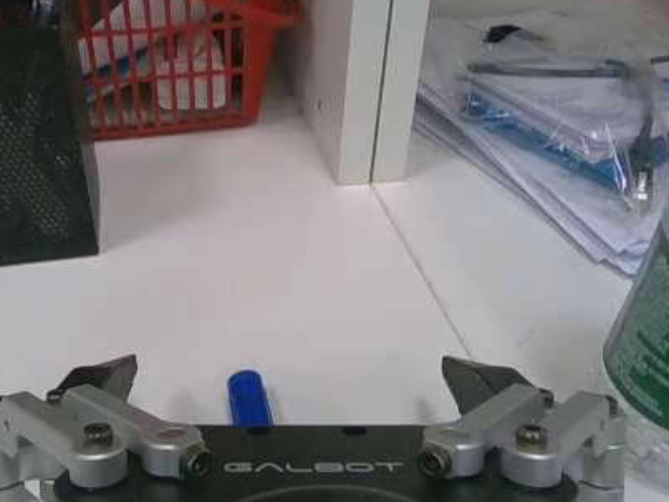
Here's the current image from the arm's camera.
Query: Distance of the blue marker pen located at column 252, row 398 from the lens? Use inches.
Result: around 8.8 inches
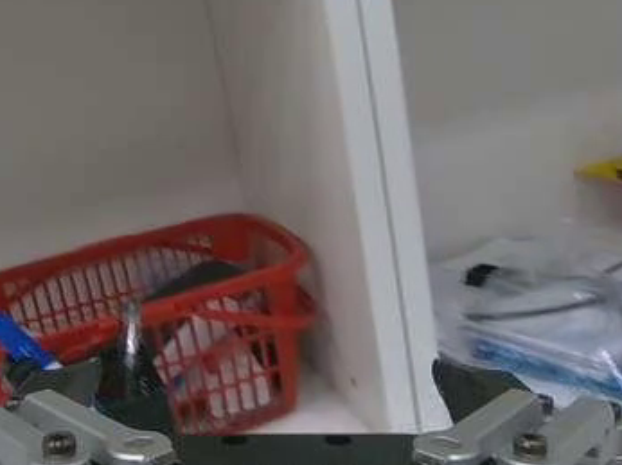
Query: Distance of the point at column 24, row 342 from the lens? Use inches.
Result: around 14.3 inches
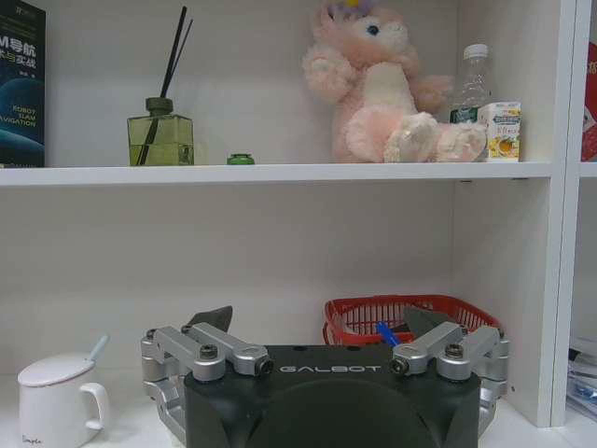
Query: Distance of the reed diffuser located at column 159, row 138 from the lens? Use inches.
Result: around 22.4 inches
